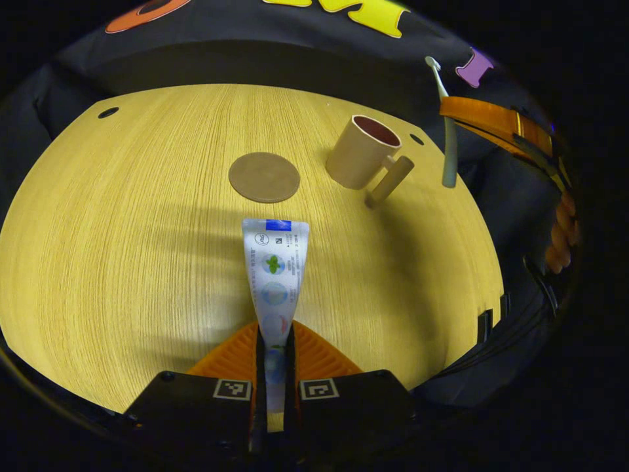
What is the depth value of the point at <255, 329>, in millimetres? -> Approximately 122 millimetres
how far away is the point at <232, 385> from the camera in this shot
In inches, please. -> Approximately 2.5 inches
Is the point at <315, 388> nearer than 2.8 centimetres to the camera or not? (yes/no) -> No
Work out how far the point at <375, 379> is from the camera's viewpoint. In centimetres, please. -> Approximately 7.0 centimetres
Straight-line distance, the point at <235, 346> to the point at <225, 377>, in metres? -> Approximately 0.029 metres
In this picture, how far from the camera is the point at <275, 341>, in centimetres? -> Approximately 11.5 centimetres
